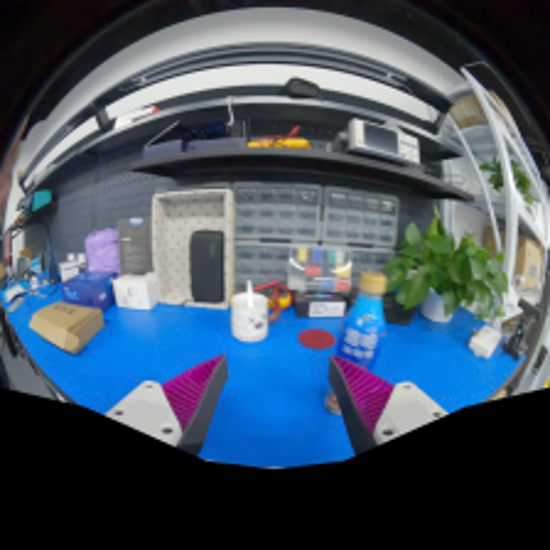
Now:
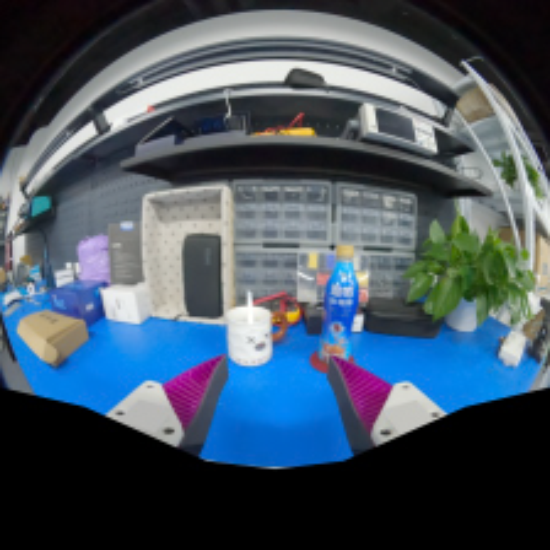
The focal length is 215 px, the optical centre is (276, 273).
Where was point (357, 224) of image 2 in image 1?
[342, 223]
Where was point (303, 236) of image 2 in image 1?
[294, 233]
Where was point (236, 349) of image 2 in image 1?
[238, 328]
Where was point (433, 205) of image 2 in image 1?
[417, 204]
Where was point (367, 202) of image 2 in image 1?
[352, 204]
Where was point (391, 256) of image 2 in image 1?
[372, 252]
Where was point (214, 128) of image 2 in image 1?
[217, 133]
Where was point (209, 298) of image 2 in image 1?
[213, 286]
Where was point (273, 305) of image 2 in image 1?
[268, 292]
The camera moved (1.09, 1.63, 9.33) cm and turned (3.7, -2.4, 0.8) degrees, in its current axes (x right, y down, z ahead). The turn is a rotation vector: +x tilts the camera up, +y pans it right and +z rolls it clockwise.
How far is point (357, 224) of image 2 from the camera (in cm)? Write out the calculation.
Same point in image 1: (342, 223)
Lens distortion: too large to triangulate
Depth ≈ 56.9 cm
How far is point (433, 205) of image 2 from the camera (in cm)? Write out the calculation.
Same point in image 1: (417, 204)
Lens distortion: too large to triangulate
Depth ≈ 67.6 cm
